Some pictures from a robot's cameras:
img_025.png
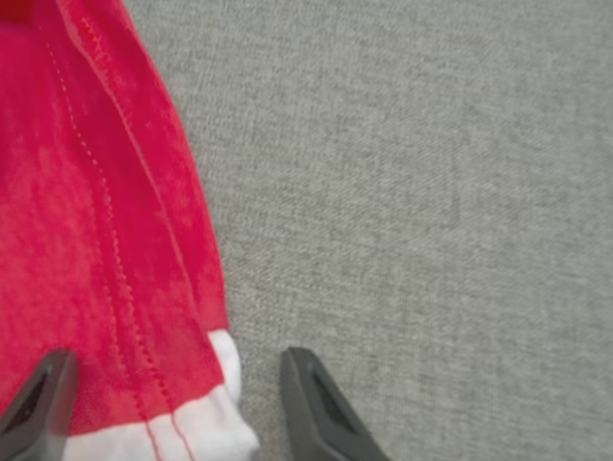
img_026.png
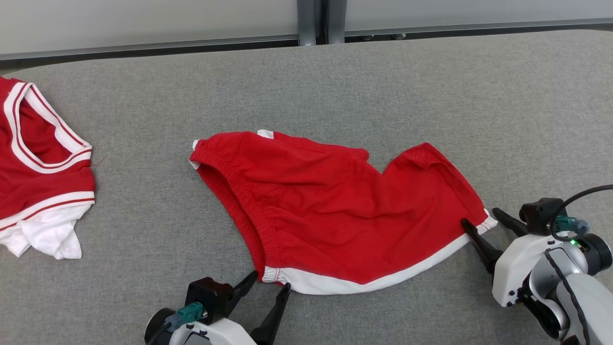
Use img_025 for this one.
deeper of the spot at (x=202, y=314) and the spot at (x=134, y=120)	spot at (x=134, y=120)
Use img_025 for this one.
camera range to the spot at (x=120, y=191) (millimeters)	109
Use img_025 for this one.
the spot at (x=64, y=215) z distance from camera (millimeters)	105
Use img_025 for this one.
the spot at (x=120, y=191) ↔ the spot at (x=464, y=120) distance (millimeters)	88
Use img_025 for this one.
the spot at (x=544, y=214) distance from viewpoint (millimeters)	134
